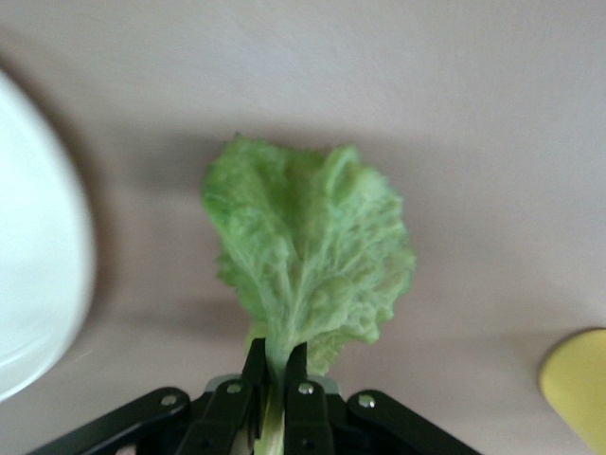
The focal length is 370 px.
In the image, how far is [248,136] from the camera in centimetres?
17.8

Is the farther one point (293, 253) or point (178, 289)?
point (178, 289)

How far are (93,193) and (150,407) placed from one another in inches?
4.71

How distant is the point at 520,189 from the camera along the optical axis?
0.629ft

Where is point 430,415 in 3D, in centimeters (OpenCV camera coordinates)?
(8.1, 12.1, 23.6)

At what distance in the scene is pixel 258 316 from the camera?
0.15m

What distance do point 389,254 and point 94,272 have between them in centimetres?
15.5

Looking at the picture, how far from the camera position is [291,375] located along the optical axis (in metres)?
0.13

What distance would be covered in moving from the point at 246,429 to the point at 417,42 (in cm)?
17.2

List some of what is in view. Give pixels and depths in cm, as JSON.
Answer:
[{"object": "cream plate", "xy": [28, 285], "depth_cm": 19.1}, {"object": "crinkled green lettuce leaf", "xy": [308, 257], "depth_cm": 14.2}]

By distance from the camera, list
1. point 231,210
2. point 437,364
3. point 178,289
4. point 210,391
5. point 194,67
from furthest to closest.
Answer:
point 437,364 > point 178,289 > point 194,67 > point 231,210 > point 210,391

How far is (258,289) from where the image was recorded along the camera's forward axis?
145mm

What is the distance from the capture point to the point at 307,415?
0.10 m

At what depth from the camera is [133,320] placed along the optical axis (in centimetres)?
20.6

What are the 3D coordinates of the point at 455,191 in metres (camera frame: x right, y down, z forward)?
(0.079, -0.020, 0.191)

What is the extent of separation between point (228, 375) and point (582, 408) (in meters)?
0.19

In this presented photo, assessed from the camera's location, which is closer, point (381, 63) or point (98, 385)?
point (381, 63)

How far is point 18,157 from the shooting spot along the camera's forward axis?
0.17m
